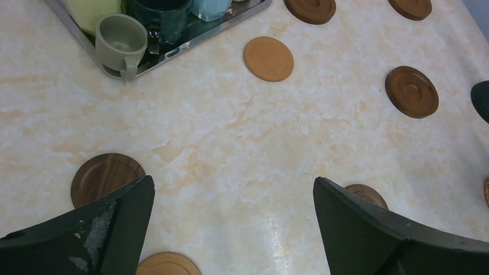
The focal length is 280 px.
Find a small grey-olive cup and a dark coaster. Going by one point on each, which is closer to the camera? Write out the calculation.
Small grey-olive cup: at (120, 39), depth ≈ 39.4 cm
Dark coaster: at (110, 170), depth ≈ 35.5 cm
Depths: 35.5 < 39.4
Closer to the camera: dark coaster
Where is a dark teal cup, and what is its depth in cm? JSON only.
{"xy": [145, 10], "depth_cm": 36.1}
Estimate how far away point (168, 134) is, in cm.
39.6
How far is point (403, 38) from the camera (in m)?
0.593
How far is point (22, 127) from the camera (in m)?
0.354
